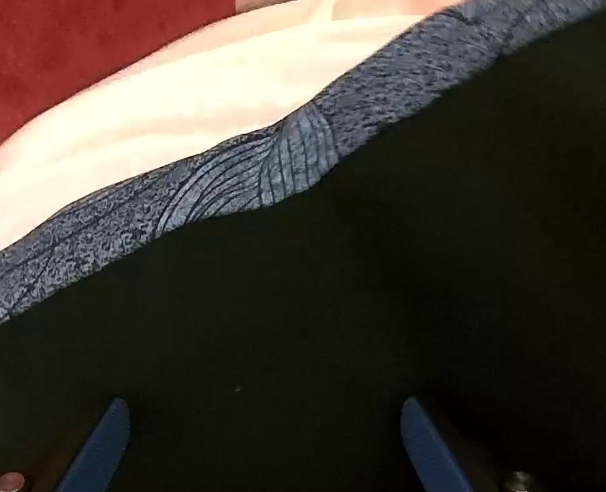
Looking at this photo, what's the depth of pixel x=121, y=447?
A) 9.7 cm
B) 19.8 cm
A
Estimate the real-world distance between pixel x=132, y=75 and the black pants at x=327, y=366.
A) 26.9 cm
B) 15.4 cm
B
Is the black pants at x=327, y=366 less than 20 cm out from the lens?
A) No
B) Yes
B
